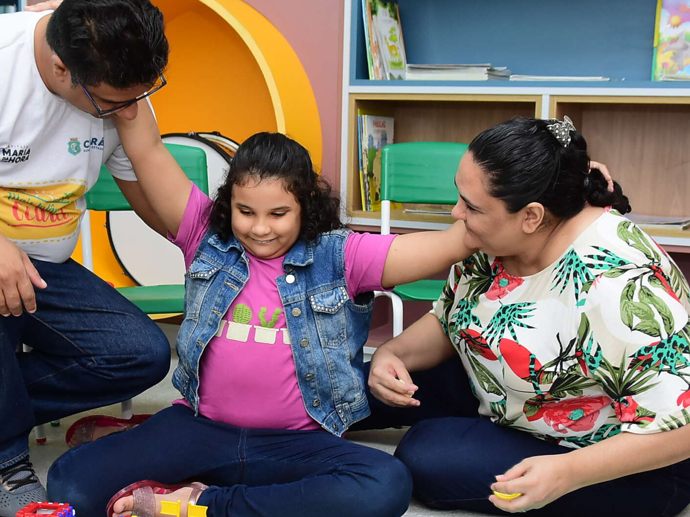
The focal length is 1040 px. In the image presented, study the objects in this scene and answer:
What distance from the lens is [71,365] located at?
1996 millimetres

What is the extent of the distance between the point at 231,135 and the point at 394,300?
46.3 inches

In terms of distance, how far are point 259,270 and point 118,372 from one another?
1.30ft

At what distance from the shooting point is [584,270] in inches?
66.8

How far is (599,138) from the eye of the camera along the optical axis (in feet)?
10.2

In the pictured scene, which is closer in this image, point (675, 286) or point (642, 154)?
point (675, 286)

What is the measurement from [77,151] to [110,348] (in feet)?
1.27

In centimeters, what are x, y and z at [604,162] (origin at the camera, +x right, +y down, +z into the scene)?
(76, -28, 315)

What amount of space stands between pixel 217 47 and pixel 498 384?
1972mm

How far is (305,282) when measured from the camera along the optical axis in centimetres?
181

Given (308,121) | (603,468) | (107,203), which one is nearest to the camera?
(603,468)

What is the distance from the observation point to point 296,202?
5.82 ft

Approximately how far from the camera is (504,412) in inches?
73.8

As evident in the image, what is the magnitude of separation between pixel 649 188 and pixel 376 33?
0.91m

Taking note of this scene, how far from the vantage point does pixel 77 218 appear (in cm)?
201

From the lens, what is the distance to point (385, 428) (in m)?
2.33

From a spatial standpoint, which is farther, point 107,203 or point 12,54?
point 107,203

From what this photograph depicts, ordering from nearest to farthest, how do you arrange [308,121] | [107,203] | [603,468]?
1. [603,468]
2. [107,203]
3. [308,121]

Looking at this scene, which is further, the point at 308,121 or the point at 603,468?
the point at 308,121

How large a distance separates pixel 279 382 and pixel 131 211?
161 centimetres

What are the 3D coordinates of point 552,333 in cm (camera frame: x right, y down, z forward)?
(34, 12, 173)

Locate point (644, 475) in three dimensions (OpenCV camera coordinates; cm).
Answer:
(52, 38, 183)

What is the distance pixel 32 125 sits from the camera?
1.84 metres
